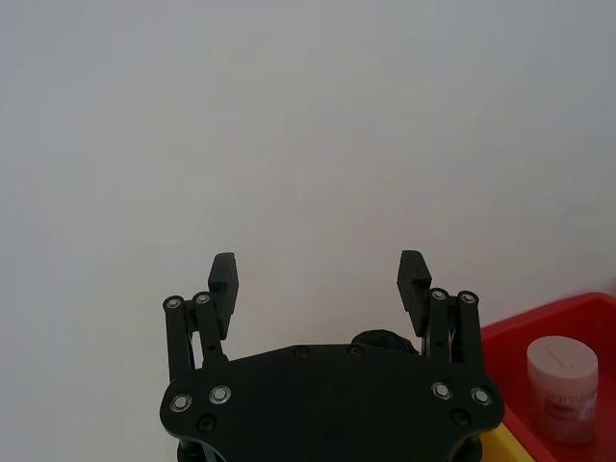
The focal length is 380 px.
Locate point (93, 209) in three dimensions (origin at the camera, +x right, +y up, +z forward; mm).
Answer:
(-153, 16, 270)

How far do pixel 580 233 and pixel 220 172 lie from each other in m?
0.371

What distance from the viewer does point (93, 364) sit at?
294mm

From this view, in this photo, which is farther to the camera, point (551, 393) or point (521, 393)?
point (521, 393)

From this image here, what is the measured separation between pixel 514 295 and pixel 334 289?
198 millimetres

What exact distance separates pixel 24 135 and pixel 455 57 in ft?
1.077

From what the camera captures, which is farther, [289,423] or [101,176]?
[101,176]

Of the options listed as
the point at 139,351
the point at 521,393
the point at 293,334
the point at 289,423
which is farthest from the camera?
the point at 521,393

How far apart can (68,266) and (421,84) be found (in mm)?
307

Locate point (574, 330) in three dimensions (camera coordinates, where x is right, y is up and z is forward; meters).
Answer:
(0.276, -0.102, 0.387)

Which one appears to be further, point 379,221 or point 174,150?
point 379,221

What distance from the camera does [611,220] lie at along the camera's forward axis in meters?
0.401

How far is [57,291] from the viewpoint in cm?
27.5

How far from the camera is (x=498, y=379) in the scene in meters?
0.380

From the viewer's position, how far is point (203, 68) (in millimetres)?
267

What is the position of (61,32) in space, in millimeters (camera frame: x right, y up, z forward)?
(-159, 129, 242)

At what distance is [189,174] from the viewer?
281 mm

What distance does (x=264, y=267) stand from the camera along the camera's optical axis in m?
0.313

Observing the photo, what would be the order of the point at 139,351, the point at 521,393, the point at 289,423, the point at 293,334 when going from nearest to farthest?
the point at 289,423
the point at 139,351
the point at 293,334
the point at 521,393

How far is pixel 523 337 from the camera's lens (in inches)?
14.82

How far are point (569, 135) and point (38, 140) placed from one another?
44.7cm

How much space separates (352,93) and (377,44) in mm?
42

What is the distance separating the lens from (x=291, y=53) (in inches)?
11.01
